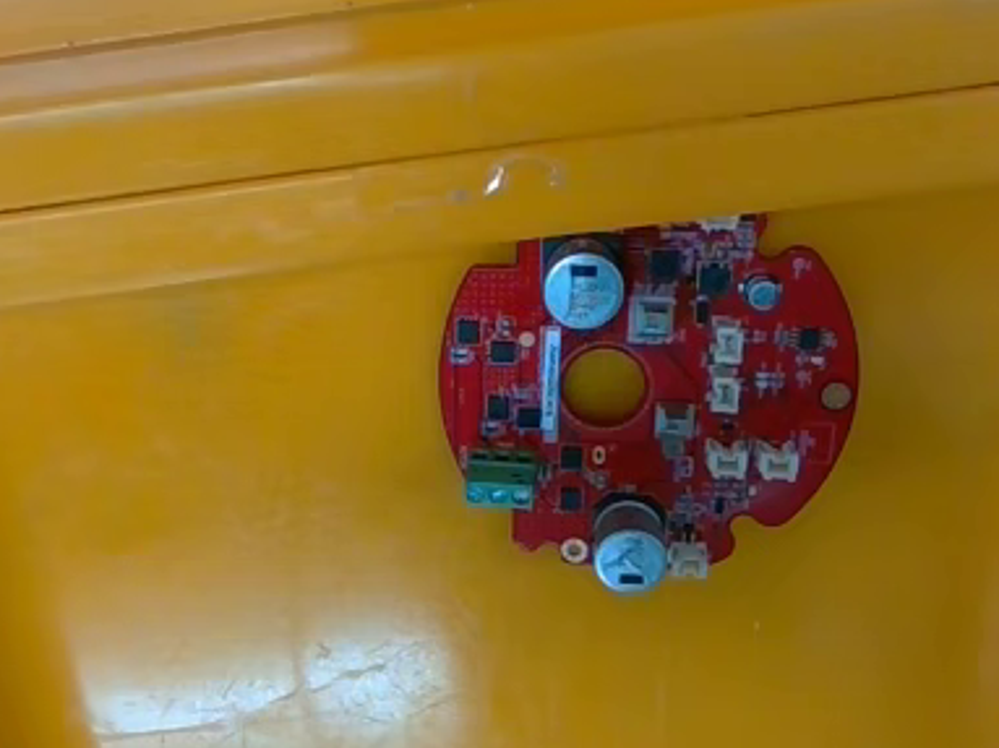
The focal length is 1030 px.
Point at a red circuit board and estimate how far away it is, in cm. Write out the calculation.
Position in the image: (799, 374)
Edge pixels: (443, 423), (856, 380)
Size in pixels = √((856 − 443)² + (423 − 380)²) = 415 px
True size ≈ 9.1 cm
Distance from the camera = focal length × true size / size in pixels = 1030 × 9.1 / 415 = 22.6 cm
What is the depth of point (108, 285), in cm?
16.3
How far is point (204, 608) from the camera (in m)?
0.26
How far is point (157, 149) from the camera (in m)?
0.16
